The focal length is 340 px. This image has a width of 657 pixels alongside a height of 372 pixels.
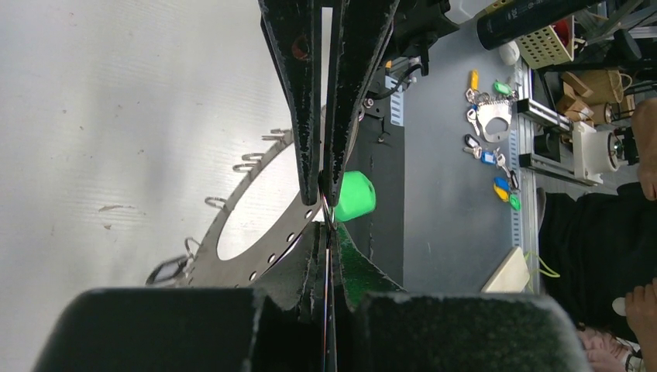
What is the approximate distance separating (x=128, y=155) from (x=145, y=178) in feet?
0.081

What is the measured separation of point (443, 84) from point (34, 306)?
610 millimetres

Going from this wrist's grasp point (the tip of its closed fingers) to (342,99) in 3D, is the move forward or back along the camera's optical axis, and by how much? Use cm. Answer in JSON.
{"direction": "back", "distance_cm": 5.5}

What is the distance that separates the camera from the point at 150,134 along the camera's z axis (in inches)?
12.23

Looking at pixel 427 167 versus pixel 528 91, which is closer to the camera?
pixel 427 167

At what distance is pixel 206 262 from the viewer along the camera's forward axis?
1.078 feet

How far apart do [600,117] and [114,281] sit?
413.5 centimetres

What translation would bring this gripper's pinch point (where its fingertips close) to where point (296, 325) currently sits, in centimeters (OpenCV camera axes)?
(-0.3, 0.0, -10.3)

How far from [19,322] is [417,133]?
507 millimetres

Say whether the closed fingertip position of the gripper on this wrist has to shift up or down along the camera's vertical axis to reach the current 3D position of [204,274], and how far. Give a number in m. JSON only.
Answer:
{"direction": "down", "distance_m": 0.065}

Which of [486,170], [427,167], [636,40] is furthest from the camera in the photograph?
[636,40]

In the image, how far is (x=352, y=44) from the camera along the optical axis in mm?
87

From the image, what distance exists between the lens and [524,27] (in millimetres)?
637

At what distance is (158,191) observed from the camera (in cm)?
31.0

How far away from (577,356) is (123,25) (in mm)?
386

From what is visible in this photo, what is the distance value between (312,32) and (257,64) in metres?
0.324

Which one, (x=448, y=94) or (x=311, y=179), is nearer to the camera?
(x=311, y=179)

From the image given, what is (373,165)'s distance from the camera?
0.473 metres

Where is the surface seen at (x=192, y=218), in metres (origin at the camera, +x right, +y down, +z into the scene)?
(-0.136, 0.029, 0.326)

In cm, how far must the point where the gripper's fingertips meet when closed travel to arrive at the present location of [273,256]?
21.2

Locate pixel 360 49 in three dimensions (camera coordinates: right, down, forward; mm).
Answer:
(7, -37, 88)

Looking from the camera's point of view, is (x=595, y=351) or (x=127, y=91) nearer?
(x=127, y=91)

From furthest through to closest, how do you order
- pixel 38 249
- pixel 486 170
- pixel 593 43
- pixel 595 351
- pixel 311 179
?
pixel 593 43
pixel 595 351
pixel 486 170
pixel 38 249
pixel 311 179

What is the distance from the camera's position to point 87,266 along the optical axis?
0.273 metres

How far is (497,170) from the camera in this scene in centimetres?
68.0

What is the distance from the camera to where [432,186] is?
1.803ft

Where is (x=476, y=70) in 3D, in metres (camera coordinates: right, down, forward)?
(0.288, -0.236, 0.667)
